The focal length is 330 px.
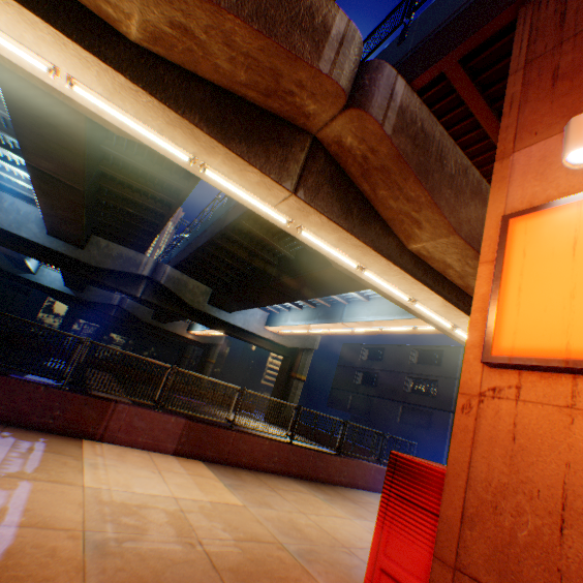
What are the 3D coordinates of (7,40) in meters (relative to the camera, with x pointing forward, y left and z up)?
(5.58, 4.52, 3.99)

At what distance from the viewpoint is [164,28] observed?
5319 mm

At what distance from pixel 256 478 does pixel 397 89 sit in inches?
398

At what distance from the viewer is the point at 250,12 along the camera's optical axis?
518cm

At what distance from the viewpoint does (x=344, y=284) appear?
14.6m

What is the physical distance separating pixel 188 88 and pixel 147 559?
23.3 ft

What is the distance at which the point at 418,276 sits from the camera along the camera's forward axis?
8.85 meters

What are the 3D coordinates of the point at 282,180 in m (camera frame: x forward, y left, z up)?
(6.89, 0.17, 2.27)

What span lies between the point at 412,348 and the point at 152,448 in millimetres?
30853

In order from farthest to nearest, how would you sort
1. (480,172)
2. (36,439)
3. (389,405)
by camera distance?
1. (389,405)
2. (480,172)
3. (36,439)

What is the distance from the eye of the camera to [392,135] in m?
6.66

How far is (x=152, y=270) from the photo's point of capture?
25.1 metres

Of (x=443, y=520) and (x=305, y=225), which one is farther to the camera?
(x=305, y=225)

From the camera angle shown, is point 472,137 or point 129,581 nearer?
point 129,581

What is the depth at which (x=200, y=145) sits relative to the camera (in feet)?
21.3

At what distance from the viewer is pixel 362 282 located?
11.7 m

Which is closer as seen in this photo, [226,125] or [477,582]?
[477,582]

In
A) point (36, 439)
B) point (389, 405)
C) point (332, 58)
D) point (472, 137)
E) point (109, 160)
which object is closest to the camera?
point (332, 58)

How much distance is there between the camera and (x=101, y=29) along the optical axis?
17.8 ft

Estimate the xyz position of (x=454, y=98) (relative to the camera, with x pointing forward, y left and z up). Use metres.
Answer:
(7.47, -3.66, 4.30)

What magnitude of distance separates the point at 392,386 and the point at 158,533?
33.3 metres

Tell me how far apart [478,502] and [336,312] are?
18.5 metres

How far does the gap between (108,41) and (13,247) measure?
22.4 meters
